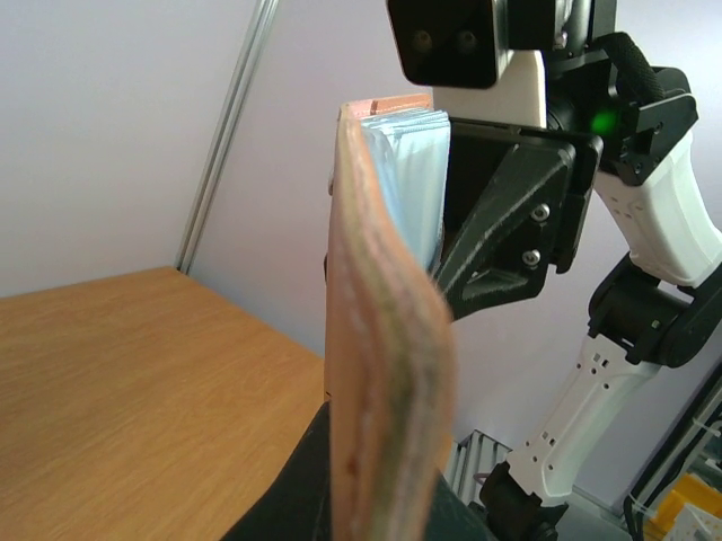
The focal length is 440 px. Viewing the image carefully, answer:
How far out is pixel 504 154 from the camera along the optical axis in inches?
6.90

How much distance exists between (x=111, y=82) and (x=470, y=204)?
678 mm

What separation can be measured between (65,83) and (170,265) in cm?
46.1

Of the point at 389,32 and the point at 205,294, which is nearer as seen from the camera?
the point at 389,32

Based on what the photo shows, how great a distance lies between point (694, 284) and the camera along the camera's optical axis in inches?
15.51

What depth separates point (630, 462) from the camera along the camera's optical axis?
75.9 cm

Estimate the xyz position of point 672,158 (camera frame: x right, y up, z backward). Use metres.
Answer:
(0.216, 0.075, -0.300)

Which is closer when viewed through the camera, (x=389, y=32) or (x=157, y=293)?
(x=389, y=32)

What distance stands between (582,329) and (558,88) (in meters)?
0.622

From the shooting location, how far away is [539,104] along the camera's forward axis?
17.7 cm

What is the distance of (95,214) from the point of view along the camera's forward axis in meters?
0.747

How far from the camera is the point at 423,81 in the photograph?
0.609ft

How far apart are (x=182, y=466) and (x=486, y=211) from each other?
514mm

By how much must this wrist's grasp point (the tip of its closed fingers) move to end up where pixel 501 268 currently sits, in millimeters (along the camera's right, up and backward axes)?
(60, 33, -90)

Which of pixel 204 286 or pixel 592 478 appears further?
pixel 204 286

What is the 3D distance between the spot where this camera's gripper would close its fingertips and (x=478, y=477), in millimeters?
716

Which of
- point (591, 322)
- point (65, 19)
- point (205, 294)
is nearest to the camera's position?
point (591, 322)

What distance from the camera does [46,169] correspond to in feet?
2.091

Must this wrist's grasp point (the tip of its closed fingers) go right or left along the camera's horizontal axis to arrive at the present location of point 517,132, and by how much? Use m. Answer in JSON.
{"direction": "right", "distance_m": 0.064}

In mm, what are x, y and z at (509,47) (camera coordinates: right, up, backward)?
(57, 83, -166)

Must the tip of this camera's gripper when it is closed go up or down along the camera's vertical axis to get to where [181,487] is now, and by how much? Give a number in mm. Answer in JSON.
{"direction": "down", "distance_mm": 215}

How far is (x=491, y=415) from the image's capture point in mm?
837

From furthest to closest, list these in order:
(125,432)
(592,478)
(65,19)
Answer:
(592,478)
(65,19)
(125,432)

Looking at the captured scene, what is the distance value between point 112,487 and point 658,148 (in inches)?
22.57

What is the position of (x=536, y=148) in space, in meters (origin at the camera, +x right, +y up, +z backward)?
(0.069, 0.046, -0.169)

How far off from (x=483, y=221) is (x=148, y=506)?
48.4 centimetres

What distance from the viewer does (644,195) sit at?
1.029ft
